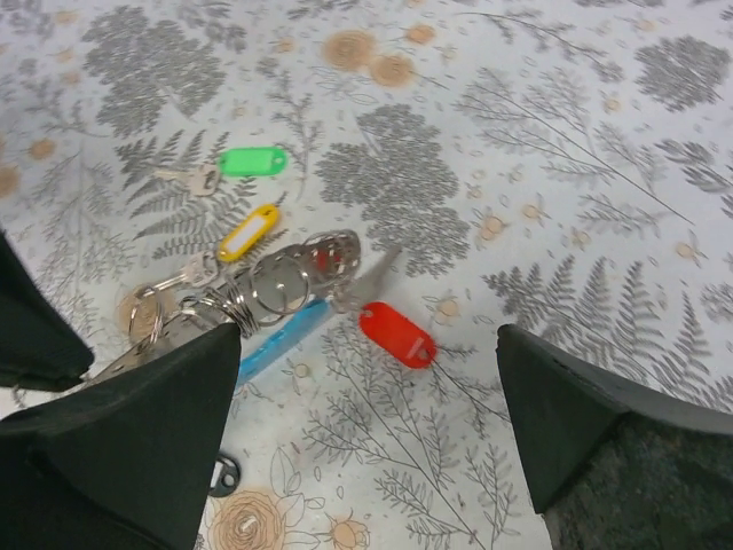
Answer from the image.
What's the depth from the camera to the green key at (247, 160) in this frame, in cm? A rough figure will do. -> ~31 centimeters
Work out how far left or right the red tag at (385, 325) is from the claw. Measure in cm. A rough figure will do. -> Right: 1 centimeter
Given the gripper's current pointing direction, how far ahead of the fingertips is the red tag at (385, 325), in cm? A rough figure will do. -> ~6 centimeters
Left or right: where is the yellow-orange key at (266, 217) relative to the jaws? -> Left
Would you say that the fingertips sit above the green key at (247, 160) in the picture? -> No
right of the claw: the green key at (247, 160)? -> No
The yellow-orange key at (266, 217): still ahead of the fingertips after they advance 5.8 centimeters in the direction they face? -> Yes
